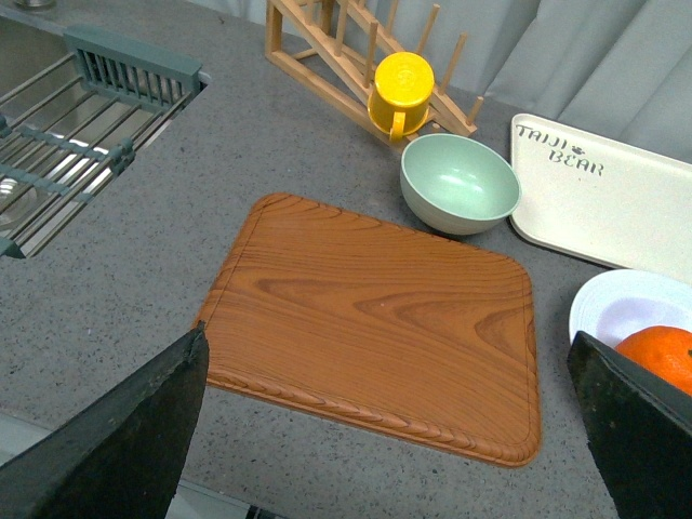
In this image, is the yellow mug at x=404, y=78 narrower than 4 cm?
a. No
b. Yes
a
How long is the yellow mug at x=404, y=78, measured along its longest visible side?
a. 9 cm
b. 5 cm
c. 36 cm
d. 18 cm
a
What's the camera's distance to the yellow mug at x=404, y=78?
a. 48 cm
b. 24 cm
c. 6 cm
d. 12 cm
a
